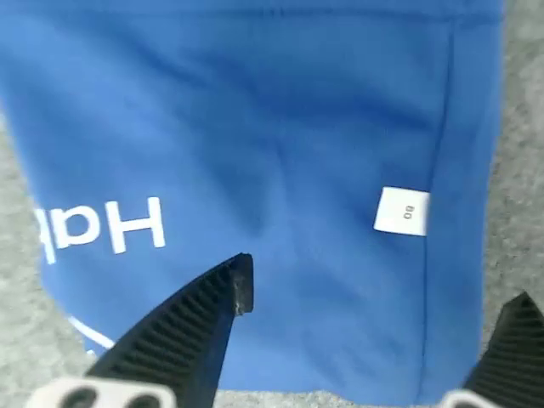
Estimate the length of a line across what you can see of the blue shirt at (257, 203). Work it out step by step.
Real size: about 17.1 cm
Edge pixels: (37, 203), (485, 203)
Apparent size = 485 - 37 = 448 px
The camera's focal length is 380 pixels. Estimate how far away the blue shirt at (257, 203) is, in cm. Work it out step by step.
Distance = focal length * real size / apparent size = 380 * 17.1 / 448 = 14.5 cm
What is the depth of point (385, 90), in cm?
13.0
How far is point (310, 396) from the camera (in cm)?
18.5
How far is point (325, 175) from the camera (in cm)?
14.0
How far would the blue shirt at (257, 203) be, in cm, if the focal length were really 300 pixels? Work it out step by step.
Distance = focal length * real size / apparent size = 300 * 17.1 / 448 = 11.5 cm
